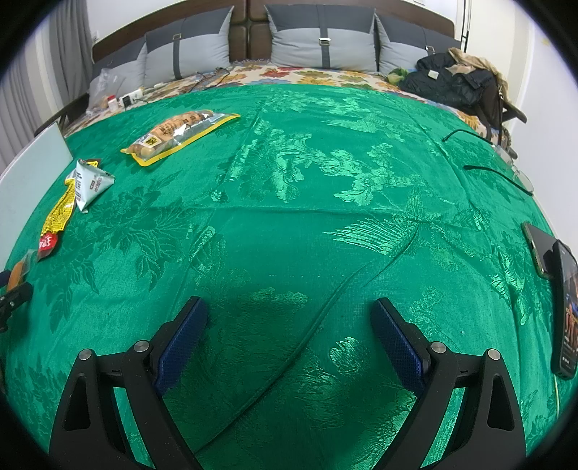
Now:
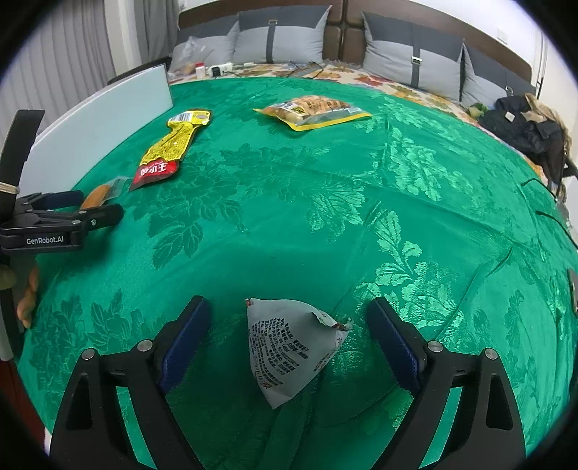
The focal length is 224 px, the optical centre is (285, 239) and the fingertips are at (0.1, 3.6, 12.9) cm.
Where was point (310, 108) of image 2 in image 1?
[165, 133]
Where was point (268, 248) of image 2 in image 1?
[107, 304]
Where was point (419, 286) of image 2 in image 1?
[243, 324]
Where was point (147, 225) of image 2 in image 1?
[45, 295]
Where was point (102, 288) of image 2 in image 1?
[30, 354]
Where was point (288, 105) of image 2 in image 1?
[144, 137]
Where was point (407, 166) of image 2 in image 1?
[262, 166]
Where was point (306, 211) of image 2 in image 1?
[137, 258]
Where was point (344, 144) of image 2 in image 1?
[195, 163]
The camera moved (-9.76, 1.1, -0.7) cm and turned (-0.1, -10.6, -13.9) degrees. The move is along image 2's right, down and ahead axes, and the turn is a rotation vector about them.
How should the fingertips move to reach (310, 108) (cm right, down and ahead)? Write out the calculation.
Same point in image 1: (165, 133)
Lens distortion: too large to triangulate
Estimated depth ≈ 24.1 cm
Right of the camera ≈ 3.1 cm
Down from the camera ≈ -16.2 cm
Offset = (right, down, depth) - fingertips = (3.1, -16.2, 24.1) - (0.1, 3.6, 12.9) = (3.0, -19.8, 11.2) cm
Between the fingers? no
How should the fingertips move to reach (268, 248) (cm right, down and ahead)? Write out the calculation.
Same point in image 1: (107, 304)
Lens distortion: too large to triangulate
Estimated depth ≈ 14.3 cm
Right of the camera = (x - centre x) * depth / focal length = (268 - 285) * 14.3 / 224 = -1.1 cm
Down from the camera = (y - centre y) * depth / focal length = (248 - 239) * 14.3 / 224 = 0.6 cm
Offset = (right, down, depth) - fingertips = (-1.1, 0.6, 14.3) - (0.1, 3.6, 12.9) = (-1.2, -3.0, 1.4) cm
Between the fingers? no
